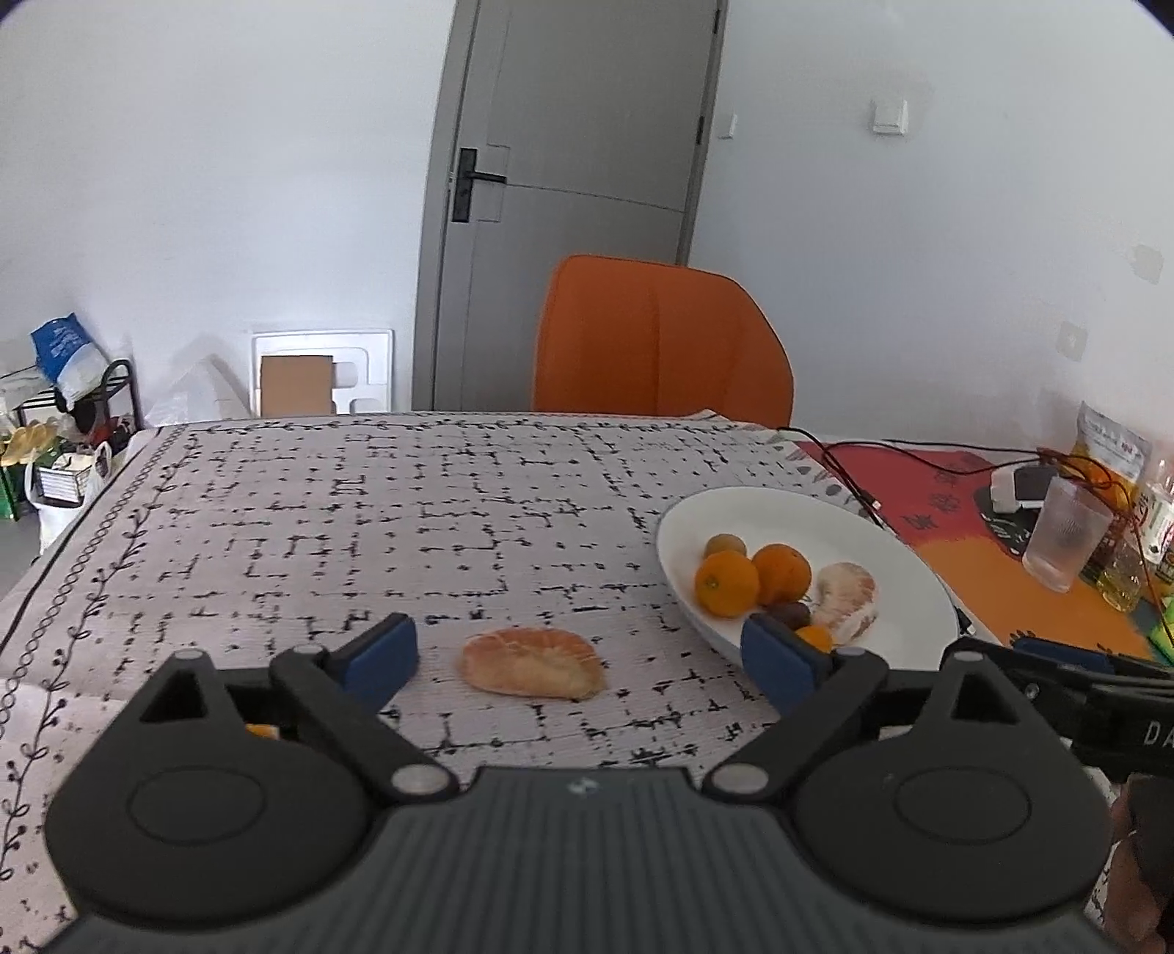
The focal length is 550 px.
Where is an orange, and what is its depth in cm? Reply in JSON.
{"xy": [723, 584], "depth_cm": 30.0}
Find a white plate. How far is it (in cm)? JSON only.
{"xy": [915, 624], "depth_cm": 30.2}
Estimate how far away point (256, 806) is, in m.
0.047
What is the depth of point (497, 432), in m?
0.520
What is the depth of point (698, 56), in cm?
139.7
